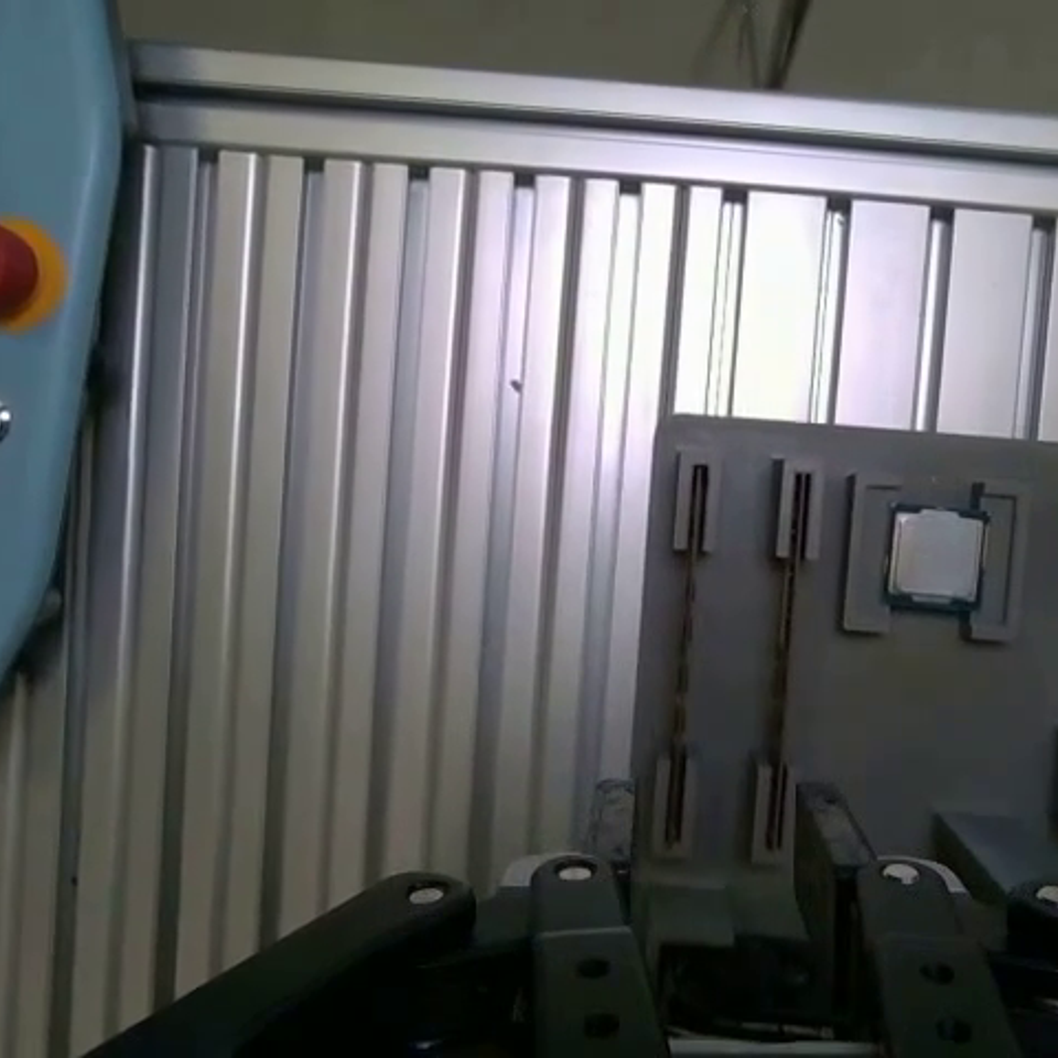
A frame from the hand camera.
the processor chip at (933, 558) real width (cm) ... 3.4
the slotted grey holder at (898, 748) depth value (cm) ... 32.7
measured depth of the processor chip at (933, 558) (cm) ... 31.3
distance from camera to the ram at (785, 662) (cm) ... 32.2
